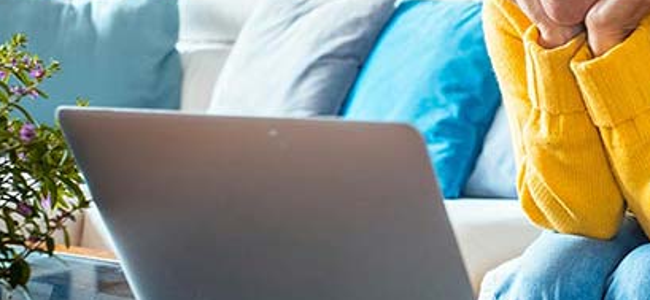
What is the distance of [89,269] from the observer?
146 centimetres

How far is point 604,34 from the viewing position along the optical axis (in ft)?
4.53

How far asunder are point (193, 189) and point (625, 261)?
1.96 ft

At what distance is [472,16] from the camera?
2.37 metres

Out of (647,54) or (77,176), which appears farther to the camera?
(647,54)

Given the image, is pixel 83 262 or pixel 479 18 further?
pixel 479 18

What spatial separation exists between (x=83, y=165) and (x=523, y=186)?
0.63m

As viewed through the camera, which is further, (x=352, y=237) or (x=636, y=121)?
(x=636, y=121)

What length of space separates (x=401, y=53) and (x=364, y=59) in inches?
5.0

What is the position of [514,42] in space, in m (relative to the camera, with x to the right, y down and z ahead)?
(0.20, -0.12, 1.53)

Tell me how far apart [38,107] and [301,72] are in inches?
21.5

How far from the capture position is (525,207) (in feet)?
5.01

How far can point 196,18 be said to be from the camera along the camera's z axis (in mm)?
3110

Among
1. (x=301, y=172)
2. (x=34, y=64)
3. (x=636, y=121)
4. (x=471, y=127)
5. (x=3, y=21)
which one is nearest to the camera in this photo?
(x=301, y=172)

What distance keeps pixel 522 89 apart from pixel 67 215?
2.08 feet

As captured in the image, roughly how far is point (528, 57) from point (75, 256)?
1.71 ft

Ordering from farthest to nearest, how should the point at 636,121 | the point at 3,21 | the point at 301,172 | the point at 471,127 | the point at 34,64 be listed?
1. the point at 3,21
2. the point at 471,127
3. the point at 636,121
4. the point at 34,64
5. the point at 301,172

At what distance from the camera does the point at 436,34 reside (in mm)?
2399

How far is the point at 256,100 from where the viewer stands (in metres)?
2.62

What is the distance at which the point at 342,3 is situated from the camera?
8.59 ft

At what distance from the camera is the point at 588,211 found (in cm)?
146

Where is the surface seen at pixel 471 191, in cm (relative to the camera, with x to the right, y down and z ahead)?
(24, 7, 232)

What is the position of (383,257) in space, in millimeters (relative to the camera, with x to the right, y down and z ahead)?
(37, 68, 894)
